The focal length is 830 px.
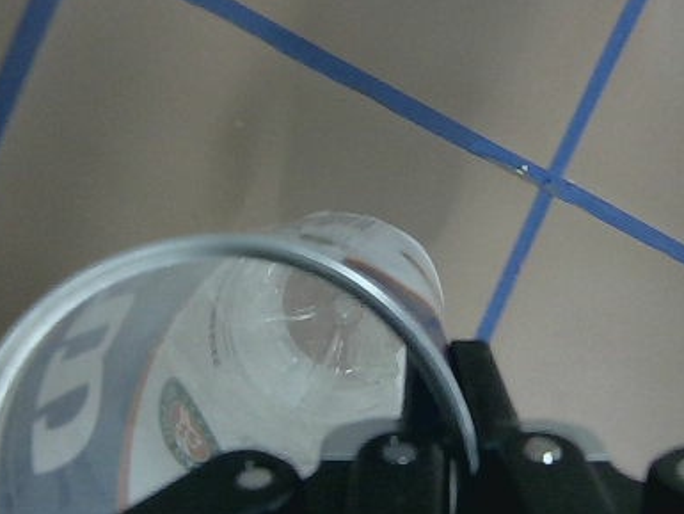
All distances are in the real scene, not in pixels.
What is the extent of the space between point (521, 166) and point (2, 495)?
28.7 centimetres

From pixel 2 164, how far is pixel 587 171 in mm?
267

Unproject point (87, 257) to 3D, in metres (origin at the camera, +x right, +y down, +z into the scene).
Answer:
(-0.100, 0.000, 0.335)

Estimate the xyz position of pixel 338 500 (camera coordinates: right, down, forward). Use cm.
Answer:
(0.0, 3.1, 10.8)

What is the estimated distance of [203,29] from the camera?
1.071 ft

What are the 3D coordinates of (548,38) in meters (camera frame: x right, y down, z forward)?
(0.098, -0.103, 0.383)

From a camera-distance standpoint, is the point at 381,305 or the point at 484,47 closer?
the point at 381,305

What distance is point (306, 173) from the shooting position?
0.358m

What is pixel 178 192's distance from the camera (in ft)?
1.117

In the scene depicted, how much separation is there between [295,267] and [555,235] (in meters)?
0.270

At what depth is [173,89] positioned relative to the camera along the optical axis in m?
0.329

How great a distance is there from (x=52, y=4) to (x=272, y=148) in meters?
0.101

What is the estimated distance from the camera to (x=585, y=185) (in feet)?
1.351

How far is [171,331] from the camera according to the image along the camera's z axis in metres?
0.243

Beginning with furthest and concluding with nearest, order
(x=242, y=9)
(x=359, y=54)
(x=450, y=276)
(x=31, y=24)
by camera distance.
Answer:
(x=450, y=276)
(x=359, y=54)
(x=242, y=9)
(x=31, y=24)

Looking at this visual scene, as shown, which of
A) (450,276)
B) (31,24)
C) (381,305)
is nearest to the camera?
(381,305)

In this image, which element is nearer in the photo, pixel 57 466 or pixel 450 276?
pixel 57 466

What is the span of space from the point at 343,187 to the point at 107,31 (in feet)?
0.383

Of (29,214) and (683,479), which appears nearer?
(683,479)

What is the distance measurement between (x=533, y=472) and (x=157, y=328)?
147 mm

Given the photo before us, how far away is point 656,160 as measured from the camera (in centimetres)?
42.4

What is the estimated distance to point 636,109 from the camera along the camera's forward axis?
41.2cm

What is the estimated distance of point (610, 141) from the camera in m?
0.411
